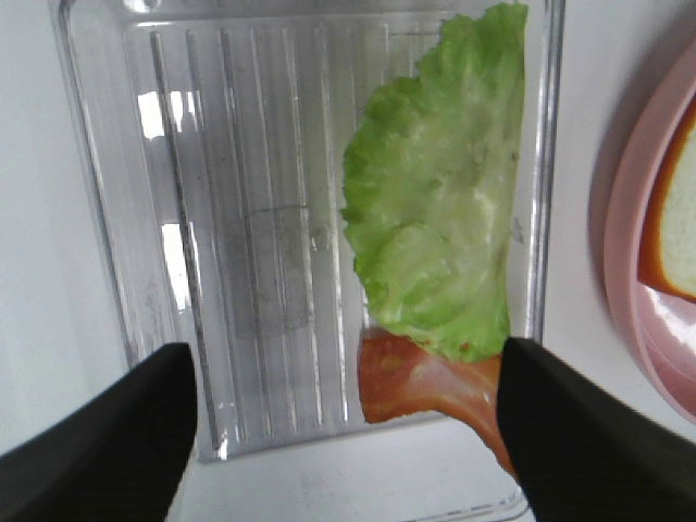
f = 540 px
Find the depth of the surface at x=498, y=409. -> 12.2 cm
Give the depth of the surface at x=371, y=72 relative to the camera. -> 19.5 cm
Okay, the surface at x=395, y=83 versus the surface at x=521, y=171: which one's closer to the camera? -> The surface at x=395, y=83
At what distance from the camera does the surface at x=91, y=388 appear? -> 20.7 cm
